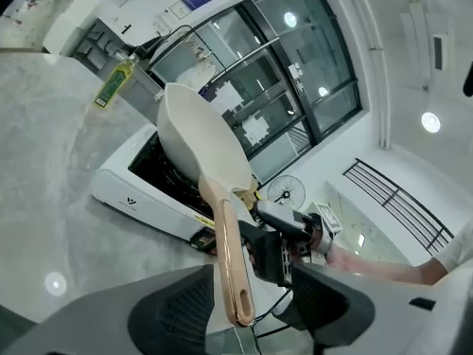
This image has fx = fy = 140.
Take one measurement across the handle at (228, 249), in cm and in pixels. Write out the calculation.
True span ≈ 2.7 cm
Edge pixels: (216, 252), (241, 247)
Apparent span = sqrt((241 - 216)^2 + (252 - 247)^2) = 25 px
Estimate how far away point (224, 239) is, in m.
0.148
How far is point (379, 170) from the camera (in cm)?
322.5
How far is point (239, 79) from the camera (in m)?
2.196
